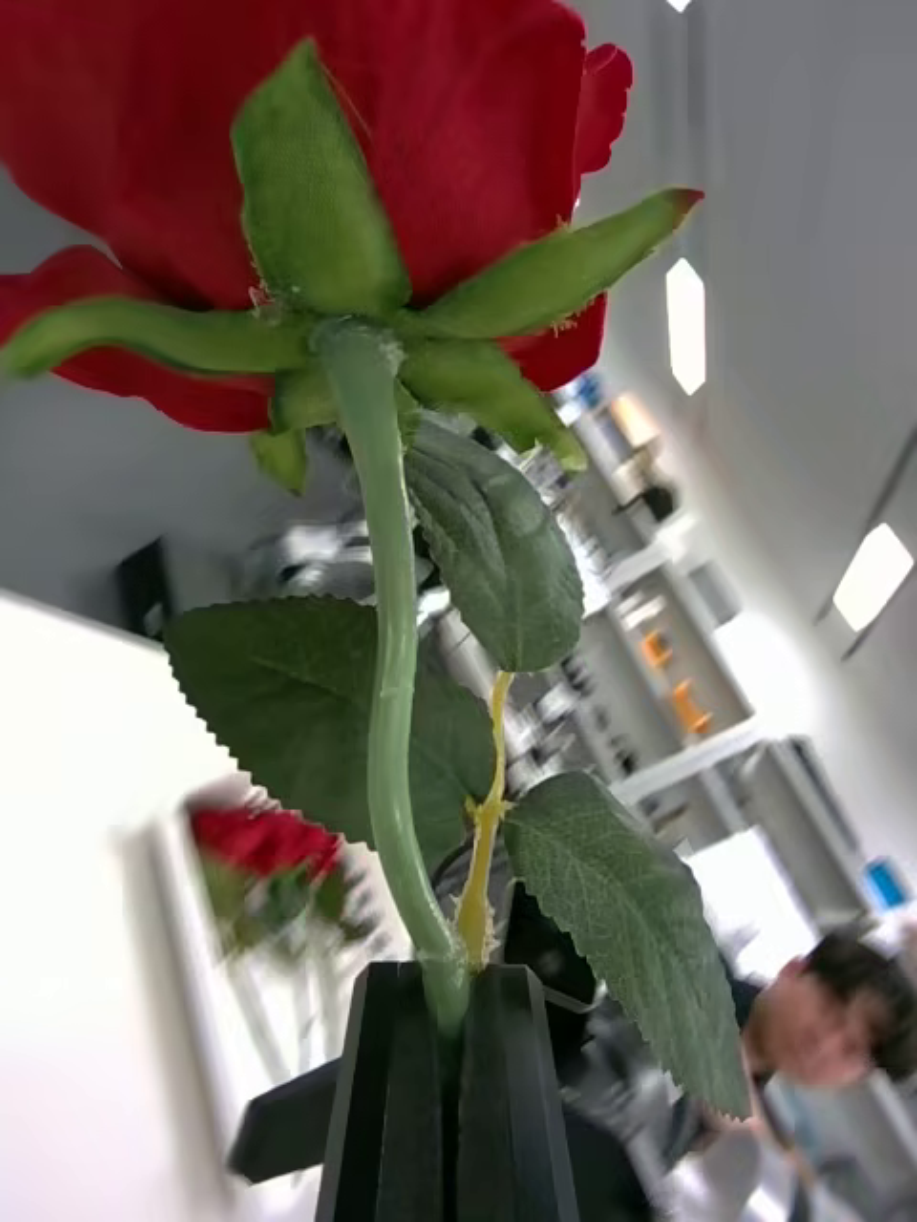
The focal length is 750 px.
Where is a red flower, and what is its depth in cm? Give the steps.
Position in the image: (272, 842)
Edge pixels: (261, 875), (267, 812)
Size in the image = √((267 − 261)² + (875 − 812)²) = 63 px
Real size ≈ 5.7 cm
Depth = focal length × real size / size in the image = 750 × 5.7 / 63 = 67.9 cm
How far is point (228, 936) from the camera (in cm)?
65.8
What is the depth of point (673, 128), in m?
4.051
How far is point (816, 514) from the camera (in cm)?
466.3
